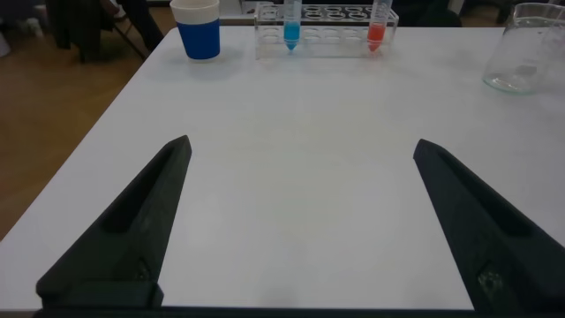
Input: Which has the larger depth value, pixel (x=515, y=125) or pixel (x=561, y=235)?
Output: Pixel (x=515, y=125) is further.
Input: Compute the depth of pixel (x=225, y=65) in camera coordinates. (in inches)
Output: Somewhere near 19.1 inches.
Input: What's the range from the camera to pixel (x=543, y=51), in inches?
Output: Approximately 14.8 inches.
